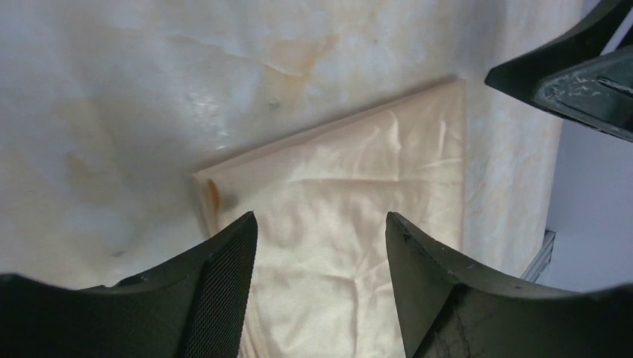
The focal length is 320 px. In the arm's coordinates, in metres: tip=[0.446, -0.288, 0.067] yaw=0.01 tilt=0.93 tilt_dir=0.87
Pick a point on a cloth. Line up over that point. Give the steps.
Cloth: at (375, 164)
Where the gripper would land: (269, 199)
Offset right in the picture ≈ 0.090 m
Offset up in the picture ≈ 0.010 m
Picture right, in the arm's axes = (cos(yaw), sin(yaw)) = (cos(0.01), sin(0.01)) = (1.000, 0.010)
Picture up, in the arm's axes = (-sin(yaw), cos(yaw)) = (-0.010, 1.000)
Move = offset right × picture right + offset up × picture up = 0.090 × (1.000, 0.010) + 0.010 × (-0.010, 1.000) = (0.090, 0.011) m
Target = tip + move = (0.446, -0.288) + (0.090, 0.011) = (0.536, -0.277) m
Distance to move = √(0.090² + 0.011²) = 0.091 m
Already lined up (within 0.02 m)? 0.091 ≥ 0.02, so no
